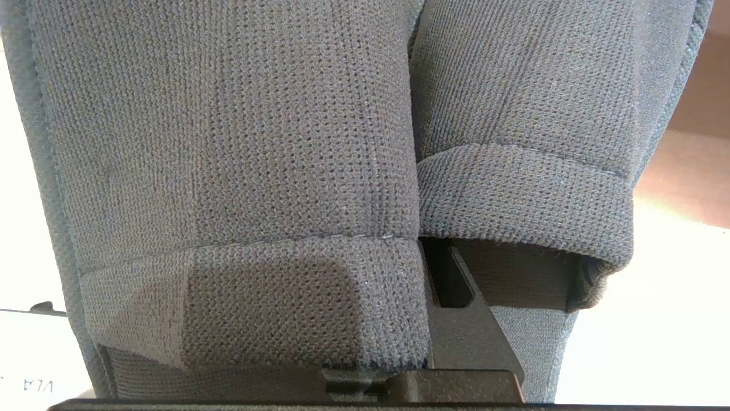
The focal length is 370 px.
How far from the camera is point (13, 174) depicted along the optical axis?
0.720 m

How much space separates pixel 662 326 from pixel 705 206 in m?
0.343

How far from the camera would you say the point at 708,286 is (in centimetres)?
79.4

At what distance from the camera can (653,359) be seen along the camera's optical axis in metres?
0.722

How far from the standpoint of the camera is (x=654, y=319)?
29.67 inches

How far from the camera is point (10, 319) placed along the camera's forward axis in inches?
16.07

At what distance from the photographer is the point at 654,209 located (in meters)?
0.854

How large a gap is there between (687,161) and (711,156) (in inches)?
2.99

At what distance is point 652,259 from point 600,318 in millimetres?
202

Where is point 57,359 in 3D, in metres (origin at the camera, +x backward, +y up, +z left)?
(-0.399, -0.171, 0.341)

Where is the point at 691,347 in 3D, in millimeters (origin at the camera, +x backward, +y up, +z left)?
(-738, -291, -660)

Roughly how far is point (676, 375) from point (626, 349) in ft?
0.337

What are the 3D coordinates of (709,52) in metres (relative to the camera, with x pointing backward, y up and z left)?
(-1.070, 0.446, -1.005)

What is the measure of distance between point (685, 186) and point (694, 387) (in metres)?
0.462

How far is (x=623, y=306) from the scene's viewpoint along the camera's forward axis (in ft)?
2.485

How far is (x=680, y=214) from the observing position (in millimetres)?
858

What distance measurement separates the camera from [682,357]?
0.728m
